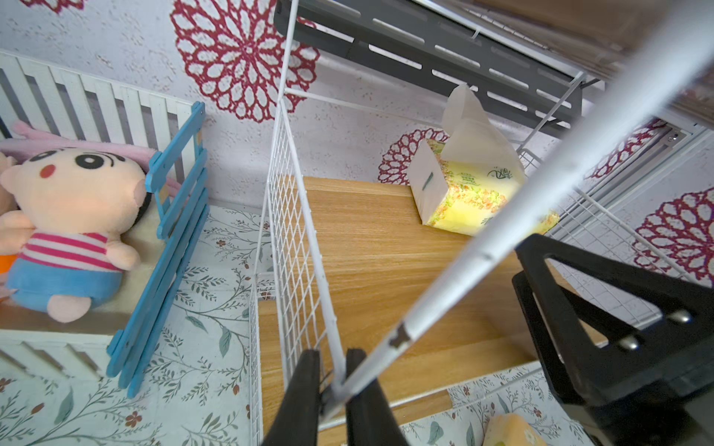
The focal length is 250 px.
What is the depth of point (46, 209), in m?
0.240
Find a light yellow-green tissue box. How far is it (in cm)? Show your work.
Location: (462, 192)
Endpoints: (444, 229), (469, 163)
Apparent size = sqrt((469 - 444)^2 + (229 - 163)^2) = 71 px
Real size: about 6.5 cm
Distance from the camera = focal length * real size / apparent size = 250 * 6.5 / 71 = 22.9 cm
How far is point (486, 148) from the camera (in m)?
0.230
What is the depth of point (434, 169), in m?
0.244
